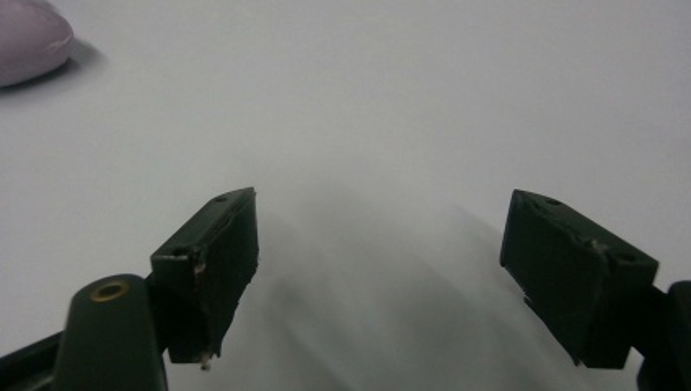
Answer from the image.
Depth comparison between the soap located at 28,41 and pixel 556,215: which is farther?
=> The soap located at 28,41
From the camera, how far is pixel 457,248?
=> 130 mm
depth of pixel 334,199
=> 139 mm
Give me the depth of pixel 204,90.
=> 169 mm
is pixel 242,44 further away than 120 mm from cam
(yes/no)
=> Yes
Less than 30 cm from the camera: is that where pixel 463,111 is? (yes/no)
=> Yes
